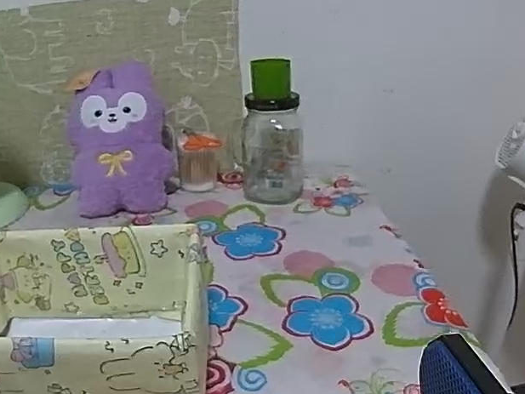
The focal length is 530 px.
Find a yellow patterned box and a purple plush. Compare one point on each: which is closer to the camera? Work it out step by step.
Yellow patterned box: at (89, 321), depth ≈ 44.7 cm
Purple plush: at (122, 163), depth ≈ 67.2 cm
Depths: 44.7 < 67.2
Closer to the camera: yellow patterned box
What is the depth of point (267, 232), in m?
0.612
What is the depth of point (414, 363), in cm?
37.8
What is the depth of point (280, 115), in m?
0.652
